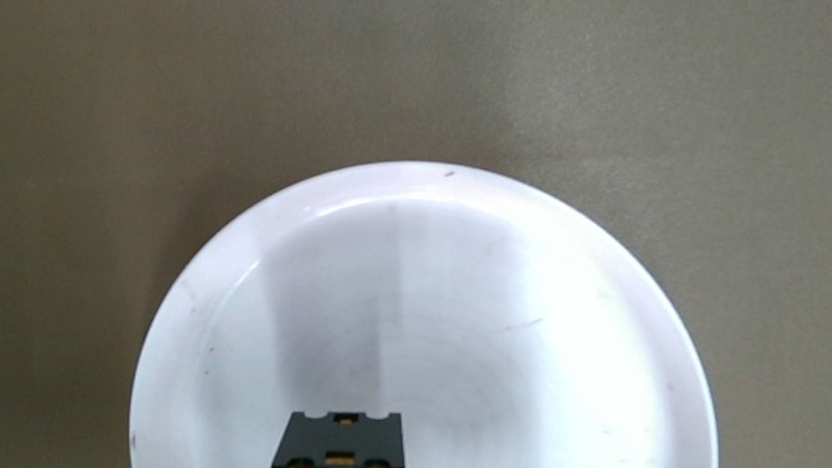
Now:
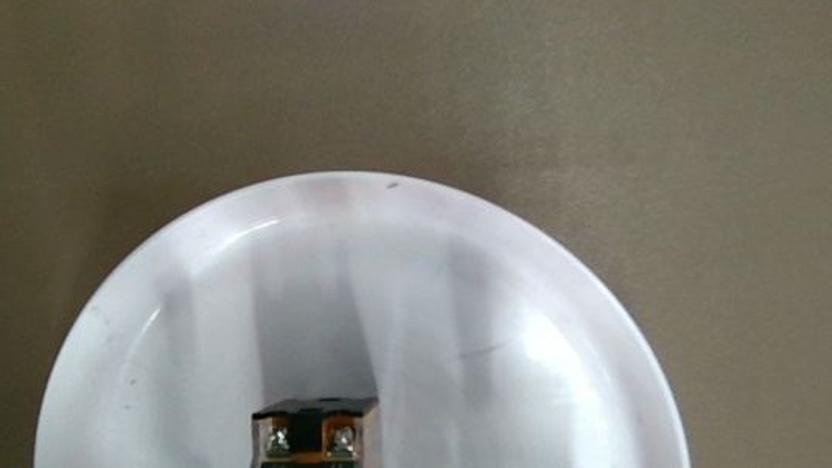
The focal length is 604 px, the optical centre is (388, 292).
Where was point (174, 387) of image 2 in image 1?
[249, 355]
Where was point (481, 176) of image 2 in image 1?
[527, 165]
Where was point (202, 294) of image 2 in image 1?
[275, 271]
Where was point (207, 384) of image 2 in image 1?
[278, 352]
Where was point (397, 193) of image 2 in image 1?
[453, 181]
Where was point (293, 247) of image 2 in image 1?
[356, 230]
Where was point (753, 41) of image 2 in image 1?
[782, 39]
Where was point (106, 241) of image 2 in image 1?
[189, 224]
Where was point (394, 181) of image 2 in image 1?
[450, 170]
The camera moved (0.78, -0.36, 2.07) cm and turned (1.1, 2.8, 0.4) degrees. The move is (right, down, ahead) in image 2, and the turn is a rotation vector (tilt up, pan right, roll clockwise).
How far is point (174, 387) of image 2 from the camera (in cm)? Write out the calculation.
In image 1: (249, 355)
Lens distortion: small
Corrected for the turn = (249, 355) rotated by (-1.1, -2.8, -0.4) degrees = (218, 369)
Parallax in x = 218 - 174 = 44 px
Pixels from centre = 218 - 388 = -170 px
Depth = (focal length · move right - pixels from centre · move ahead) / parallax = (604 · 0.78 - (-170) · 2.07) / 44 = (471.12 - (-351.9)) / 44 = 823.02 / 44 = 18.7 cm
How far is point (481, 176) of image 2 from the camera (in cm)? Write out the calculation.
In image 1: (527, 165)
Lens distortion: small
Corrected for the turn = (527, 165) rotated by (-1.1, -2.8, -0.4) degrees = (495, 177)
Parallax in x = 495 - 481 = 14 px
Pixels from centre = 495 - 388 = 107 px
Depth = (focal length · move right - pixels from centre · move ahead) / parallax = (604 · 0.78 - 107 · 2.07) / 14 = (471.12 - 221.49) / 14 = 249.63 / 14 = 17.8 cm
